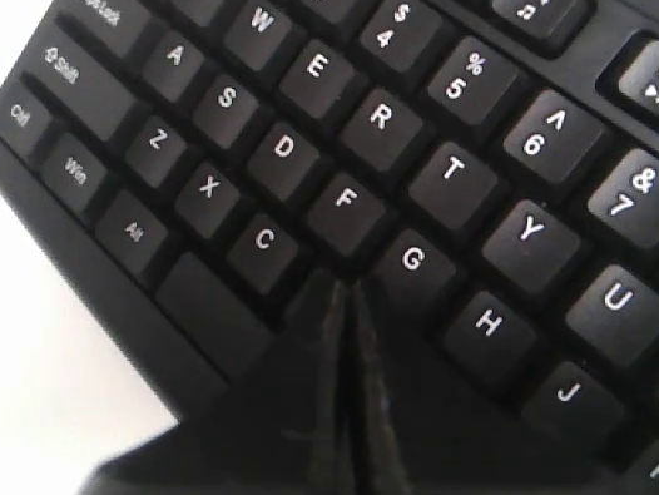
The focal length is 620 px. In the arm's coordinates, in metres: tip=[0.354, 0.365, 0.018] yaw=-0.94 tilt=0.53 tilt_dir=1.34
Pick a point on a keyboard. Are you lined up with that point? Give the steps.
Keyboard: pixel (436, 100)
Spot straight below the gripper: (364, 343)
Error right in the picture ≈ 0.014 m
Error up in the picture ≈ 0.050 m
Picture right, in the arm's axes = (cos(yaw), sin(yaw)) = (cos(-0.94), sin(-0.94)) = (0.590, -0.808)
Picture up, in the arm's axes = (-sin(yaw), cos(yaw)) = (0.808, 0.590)
Move = error right × picture right + error up × picture up = 0.014 × (0.590, -0.808) + 0.050 × (0.808, 0.590) = (0.049, 0.018) m
Target = tip + move = (0.354, 0.365) + (0.049, 0.018) = (0.403, 0.383) m
Distance to move = √(0.049² + 0.018²) = 0.052 m
Lined up (within 0.02 m)? 0.052 ≥ 0.02, so no
